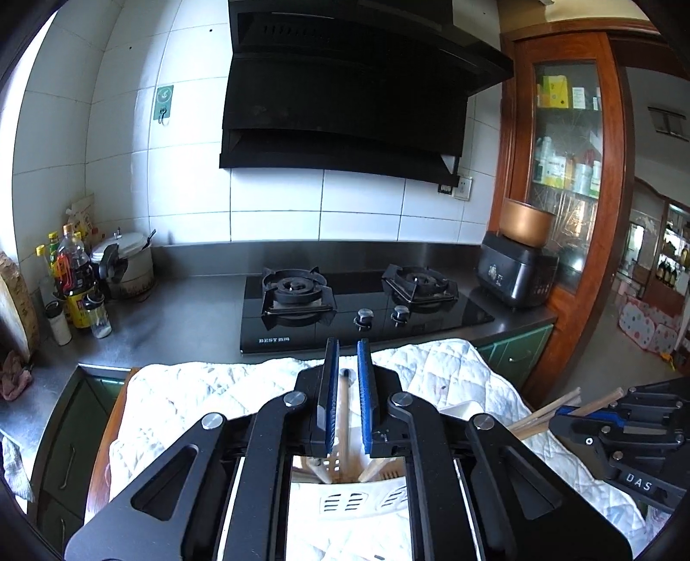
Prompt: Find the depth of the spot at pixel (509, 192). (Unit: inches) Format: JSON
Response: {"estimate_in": 41.7}

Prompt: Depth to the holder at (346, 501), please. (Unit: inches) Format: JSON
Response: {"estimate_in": 7.3}

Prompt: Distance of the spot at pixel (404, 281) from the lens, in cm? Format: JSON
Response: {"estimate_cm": 85.7}

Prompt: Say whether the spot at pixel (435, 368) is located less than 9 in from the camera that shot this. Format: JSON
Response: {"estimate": false}

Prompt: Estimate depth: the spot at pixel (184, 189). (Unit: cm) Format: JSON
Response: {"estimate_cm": 75.6}

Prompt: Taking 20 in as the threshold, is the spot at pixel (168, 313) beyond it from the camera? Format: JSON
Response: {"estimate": true}

